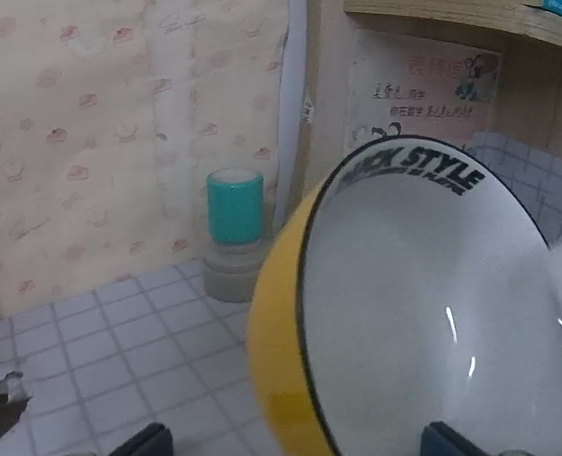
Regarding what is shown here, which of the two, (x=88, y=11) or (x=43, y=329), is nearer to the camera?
(x=88, y=11)

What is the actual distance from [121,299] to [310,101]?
0.142 metres

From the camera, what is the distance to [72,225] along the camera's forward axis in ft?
0.718

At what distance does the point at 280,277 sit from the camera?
10.8 centimetres

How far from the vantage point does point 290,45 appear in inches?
9.49

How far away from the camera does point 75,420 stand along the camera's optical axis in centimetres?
16.0

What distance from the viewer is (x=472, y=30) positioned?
28.1 centimetres

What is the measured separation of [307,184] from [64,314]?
5.80 inches

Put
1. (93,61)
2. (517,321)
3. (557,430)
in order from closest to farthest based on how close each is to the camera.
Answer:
(557,430)
(517,321)
(93,61)

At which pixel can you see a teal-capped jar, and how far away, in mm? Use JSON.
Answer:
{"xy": [234, 229], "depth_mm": 223}

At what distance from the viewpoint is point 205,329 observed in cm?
21.2

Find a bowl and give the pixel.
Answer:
(412, 317)

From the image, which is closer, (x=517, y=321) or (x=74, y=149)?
(x=517, y=321)

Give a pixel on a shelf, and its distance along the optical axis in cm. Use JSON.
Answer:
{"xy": [494, 10], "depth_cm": 16.2}

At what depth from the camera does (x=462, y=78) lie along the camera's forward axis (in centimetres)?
29.9

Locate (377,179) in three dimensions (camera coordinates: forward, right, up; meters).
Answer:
(0.149, 0.030, 0.016)

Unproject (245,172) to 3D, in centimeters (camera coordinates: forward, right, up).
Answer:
(23.1, -1.7, 2.7)

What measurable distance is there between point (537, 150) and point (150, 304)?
11.13 inches

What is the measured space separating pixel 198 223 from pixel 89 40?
0.117 metres

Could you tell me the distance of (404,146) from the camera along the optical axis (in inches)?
5.53
